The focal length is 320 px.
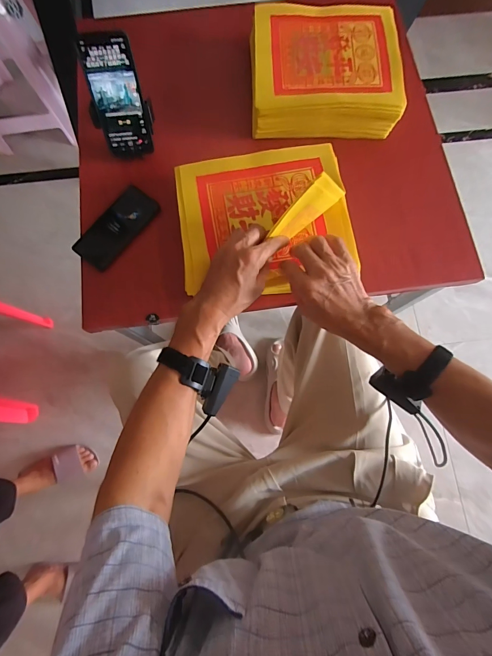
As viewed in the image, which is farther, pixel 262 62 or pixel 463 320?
pixel 463 320

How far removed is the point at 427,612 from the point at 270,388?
0.79 metres

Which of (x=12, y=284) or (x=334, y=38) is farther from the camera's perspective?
(x=12, y=284)

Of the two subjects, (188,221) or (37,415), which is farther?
(37,415)

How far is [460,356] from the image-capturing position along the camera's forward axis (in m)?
1.09

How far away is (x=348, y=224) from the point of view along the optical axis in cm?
51.5

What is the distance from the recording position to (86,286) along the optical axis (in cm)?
54.0

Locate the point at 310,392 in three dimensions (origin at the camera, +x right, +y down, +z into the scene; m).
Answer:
(0.113, 0.114, 0.568)

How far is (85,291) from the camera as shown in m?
0.54

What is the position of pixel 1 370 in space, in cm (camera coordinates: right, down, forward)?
(-76.1, 13.2, 97.5)

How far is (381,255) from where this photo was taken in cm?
59.0

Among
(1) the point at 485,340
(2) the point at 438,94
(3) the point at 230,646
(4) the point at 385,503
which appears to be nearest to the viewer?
(3) the point at 230,646

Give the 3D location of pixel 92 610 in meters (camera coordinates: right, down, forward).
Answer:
(-0.114, 0.210, 0.234)

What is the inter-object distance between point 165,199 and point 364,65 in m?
0.42

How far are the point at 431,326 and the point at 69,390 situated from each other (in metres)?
1.25

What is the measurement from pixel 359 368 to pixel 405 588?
1.115 feet

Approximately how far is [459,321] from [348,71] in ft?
3.00

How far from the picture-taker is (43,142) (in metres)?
1.33

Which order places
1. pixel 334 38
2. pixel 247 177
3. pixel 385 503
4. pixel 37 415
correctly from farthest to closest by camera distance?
1. pixel 37 415
2. pixel 334 38
3. pixel 247 177
4. pixel 385 503

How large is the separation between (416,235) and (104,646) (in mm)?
665

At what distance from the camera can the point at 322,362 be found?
570 mm

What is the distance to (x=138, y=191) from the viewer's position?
57.1 cm

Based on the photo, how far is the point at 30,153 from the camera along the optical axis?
129.4 cm
